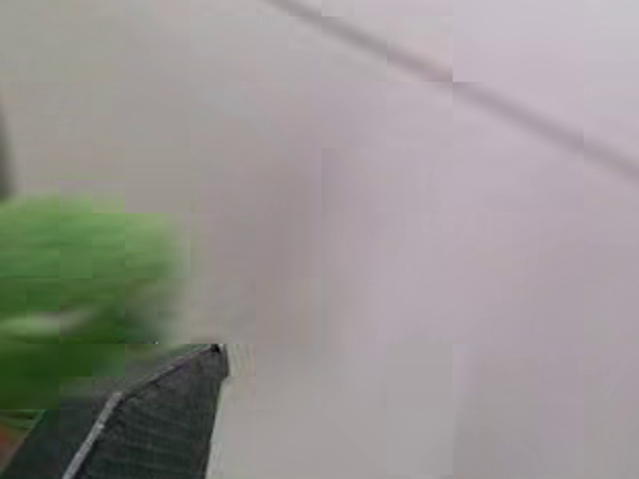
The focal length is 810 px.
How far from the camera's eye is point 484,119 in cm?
23.6

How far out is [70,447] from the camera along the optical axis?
0.070 m

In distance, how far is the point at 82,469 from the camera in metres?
0.067

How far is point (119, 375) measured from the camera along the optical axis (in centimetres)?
8.5

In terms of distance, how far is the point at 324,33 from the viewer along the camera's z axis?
252 mm

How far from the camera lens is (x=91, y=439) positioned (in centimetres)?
7.0

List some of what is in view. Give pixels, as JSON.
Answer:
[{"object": "fuzzy lime blob", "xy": [13, 301]}]

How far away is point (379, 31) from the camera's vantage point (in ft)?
0.834

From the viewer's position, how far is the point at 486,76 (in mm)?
246
